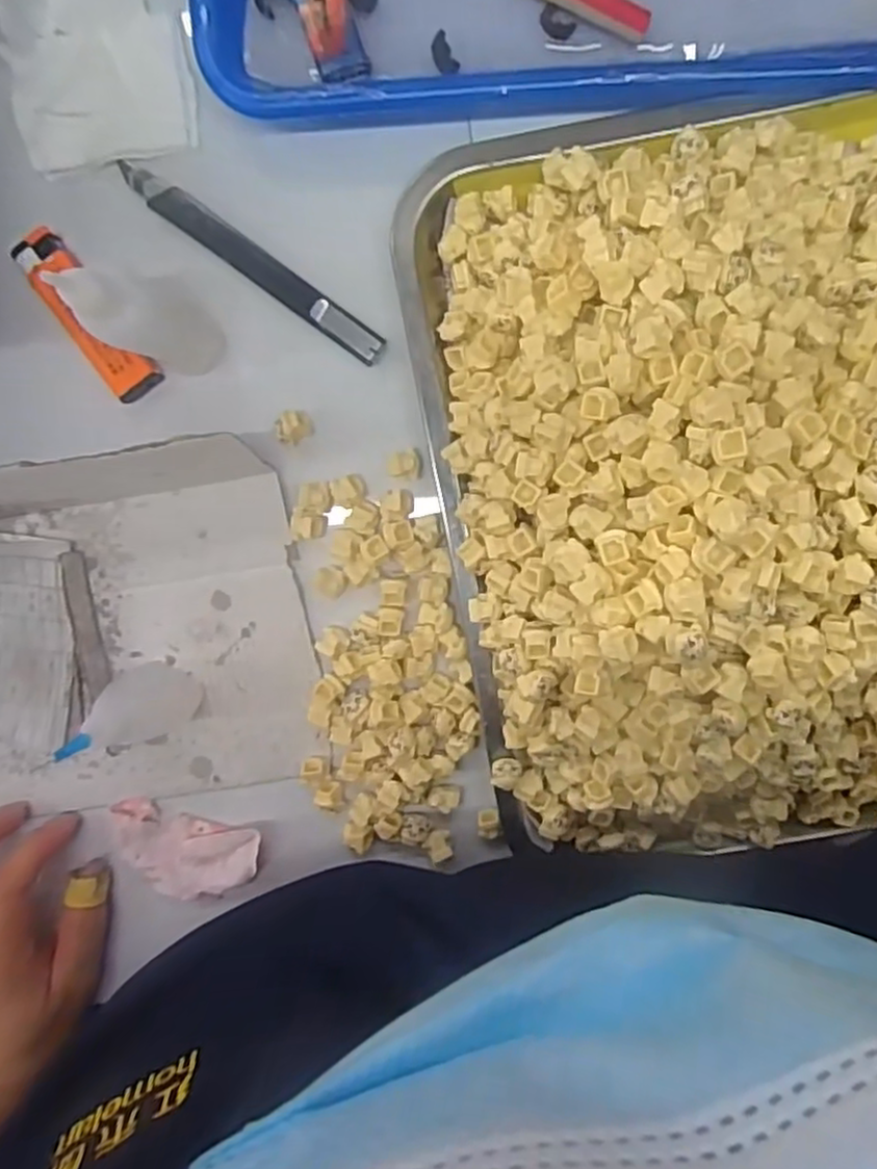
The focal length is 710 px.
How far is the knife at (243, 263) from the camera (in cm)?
32.9
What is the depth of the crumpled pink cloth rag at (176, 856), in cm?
36.7
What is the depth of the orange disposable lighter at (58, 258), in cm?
32.9
